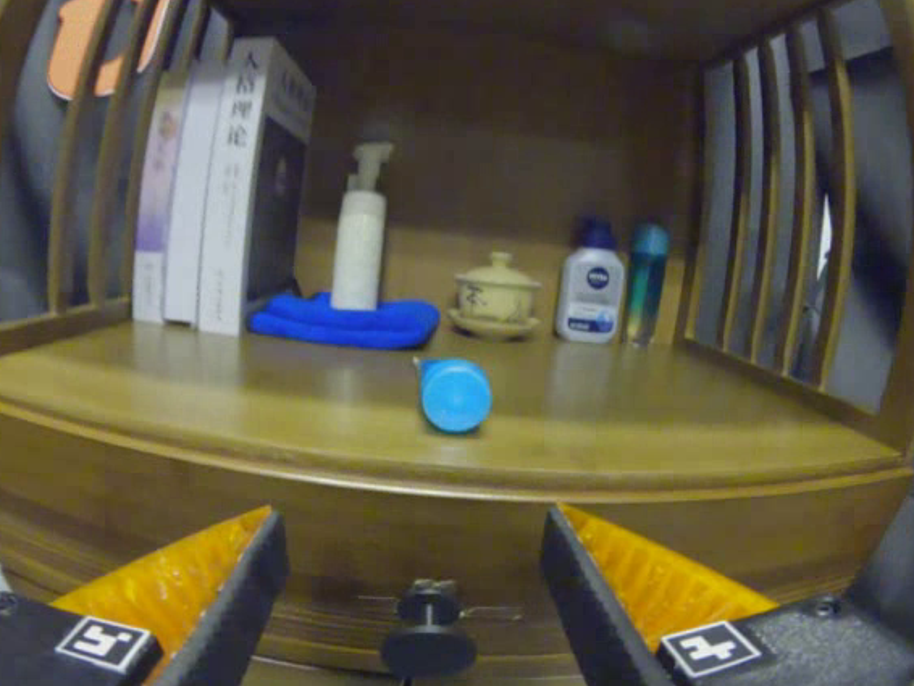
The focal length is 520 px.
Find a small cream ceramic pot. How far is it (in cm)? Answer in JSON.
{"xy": [498, 294], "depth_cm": 45.5}
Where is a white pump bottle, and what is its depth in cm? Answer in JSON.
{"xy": [360, 226], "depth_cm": 47.5}
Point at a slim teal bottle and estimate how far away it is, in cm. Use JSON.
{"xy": [648, 242], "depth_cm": 50.1}
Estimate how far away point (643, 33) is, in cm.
42.1
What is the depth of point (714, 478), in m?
0.19
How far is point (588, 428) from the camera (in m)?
0.25
